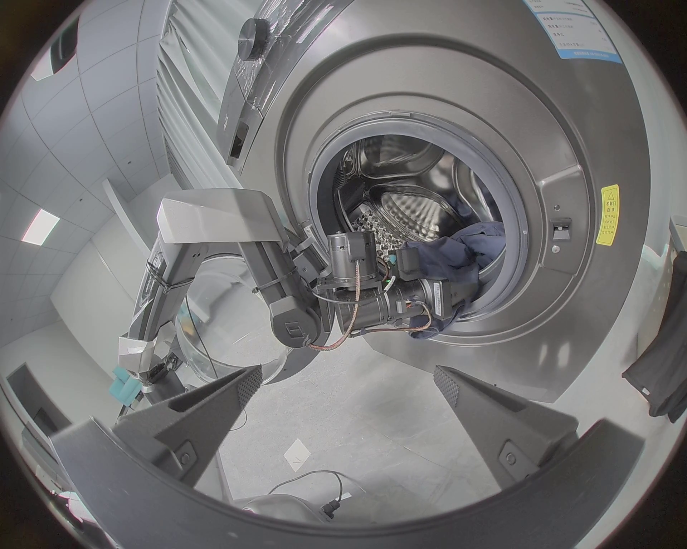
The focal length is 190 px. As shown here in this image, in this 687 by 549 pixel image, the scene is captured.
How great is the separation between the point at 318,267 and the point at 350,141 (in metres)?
0.26

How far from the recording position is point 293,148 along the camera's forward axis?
0.24 metres

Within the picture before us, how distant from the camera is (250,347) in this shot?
1.379ft

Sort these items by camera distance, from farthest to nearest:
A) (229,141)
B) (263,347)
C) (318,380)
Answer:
(318,380) > (263,347) > (229,141)

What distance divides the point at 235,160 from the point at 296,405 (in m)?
0.85

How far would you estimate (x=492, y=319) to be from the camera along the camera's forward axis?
224 millimetres

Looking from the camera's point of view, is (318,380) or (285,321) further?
(318,380)

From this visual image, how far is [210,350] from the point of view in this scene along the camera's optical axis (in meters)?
0.39

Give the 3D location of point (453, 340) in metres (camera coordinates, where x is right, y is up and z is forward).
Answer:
(0.211, -0.129, 0.314)

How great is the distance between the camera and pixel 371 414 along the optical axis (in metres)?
0.50

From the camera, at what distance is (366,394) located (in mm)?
563

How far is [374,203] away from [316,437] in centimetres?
82.9

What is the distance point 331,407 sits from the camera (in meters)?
0.58

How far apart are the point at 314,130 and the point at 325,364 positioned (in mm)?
812

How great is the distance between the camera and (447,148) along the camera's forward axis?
0.425 feet

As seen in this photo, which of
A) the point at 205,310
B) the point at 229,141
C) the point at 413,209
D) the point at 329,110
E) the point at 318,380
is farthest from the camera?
the point at 318,380

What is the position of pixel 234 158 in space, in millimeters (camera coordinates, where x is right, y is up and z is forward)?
(-237, 251, 326)

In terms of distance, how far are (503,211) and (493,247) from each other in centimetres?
23.6

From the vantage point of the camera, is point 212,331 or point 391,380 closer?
point 212,331

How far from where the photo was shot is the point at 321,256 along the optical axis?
41.0 centimetres

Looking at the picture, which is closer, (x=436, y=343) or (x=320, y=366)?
(x=436, y=343)

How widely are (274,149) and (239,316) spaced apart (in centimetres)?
34.6

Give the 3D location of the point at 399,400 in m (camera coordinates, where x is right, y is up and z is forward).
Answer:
(0.171, -0.388, 0.490)
